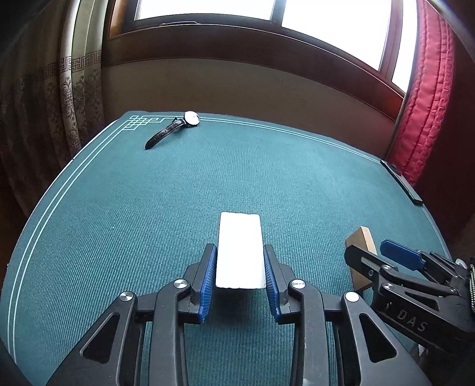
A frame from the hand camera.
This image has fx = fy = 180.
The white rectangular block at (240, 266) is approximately 3 centimeters in width.
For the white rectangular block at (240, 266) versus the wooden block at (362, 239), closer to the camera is the white rectangular block.
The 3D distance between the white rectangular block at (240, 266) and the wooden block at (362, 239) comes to 13 centimeters.
